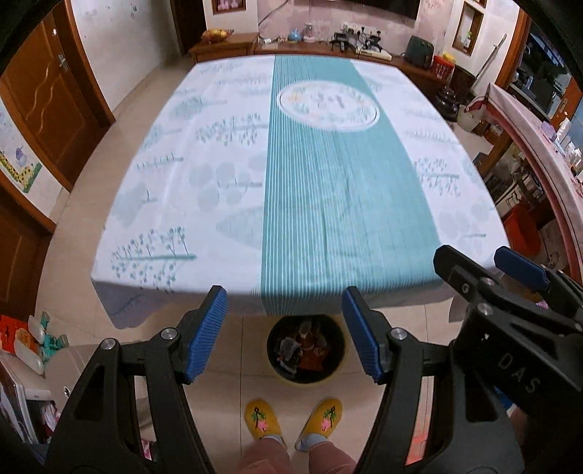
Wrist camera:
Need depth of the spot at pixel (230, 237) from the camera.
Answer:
about 259mm
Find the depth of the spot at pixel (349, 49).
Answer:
about 1490mm
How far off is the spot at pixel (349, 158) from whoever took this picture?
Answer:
about 323mm
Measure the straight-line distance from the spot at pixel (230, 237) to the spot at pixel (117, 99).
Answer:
about 2724mm
